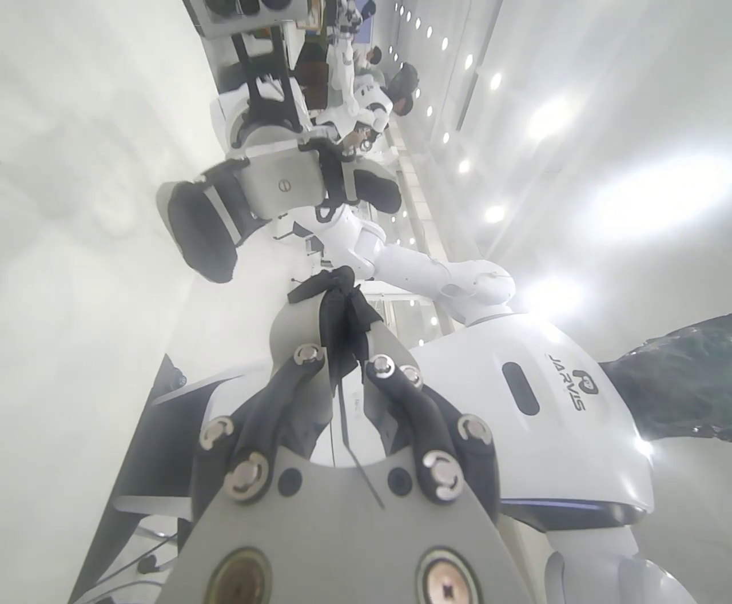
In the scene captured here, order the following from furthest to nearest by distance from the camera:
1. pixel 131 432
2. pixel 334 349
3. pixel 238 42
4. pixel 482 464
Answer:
pixel 131 432 → pixel 238 42 → pixel 334 349 → pixel 482 464

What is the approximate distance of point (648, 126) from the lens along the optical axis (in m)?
2.535

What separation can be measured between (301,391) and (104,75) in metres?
0.400

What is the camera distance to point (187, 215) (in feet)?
0.436

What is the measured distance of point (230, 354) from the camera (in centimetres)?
199.8

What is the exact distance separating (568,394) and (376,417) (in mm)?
360

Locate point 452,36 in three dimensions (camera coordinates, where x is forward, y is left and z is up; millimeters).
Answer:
(4750, -1862, 4908)

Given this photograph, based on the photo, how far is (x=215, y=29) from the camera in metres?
0.140

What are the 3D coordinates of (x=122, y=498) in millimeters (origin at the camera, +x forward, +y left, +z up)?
(526, 474, -410)

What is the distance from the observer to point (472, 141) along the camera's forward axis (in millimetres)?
4738

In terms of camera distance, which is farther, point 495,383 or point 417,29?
point 417,29

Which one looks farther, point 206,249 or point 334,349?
point 206,249

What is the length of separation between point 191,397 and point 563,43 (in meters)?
5.213

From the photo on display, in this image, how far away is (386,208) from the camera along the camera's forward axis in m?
0.159

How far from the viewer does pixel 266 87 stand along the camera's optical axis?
21.0 centimetres

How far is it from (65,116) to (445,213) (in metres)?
5.623

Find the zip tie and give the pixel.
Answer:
(343,321)

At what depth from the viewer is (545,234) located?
12.051 feet
